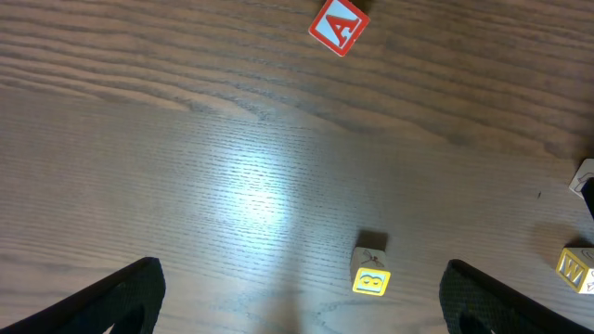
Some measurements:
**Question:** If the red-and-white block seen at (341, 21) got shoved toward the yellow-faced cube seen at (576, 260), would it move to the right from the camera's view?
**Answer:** Yes.

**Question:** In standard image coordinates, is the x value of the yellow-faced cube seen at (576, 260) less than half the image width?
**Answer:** No.

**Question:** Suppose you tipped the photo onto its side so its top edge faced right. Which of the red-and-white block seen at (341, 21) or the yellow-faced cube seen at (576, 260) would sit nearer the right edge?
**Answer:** The red-and-white block.

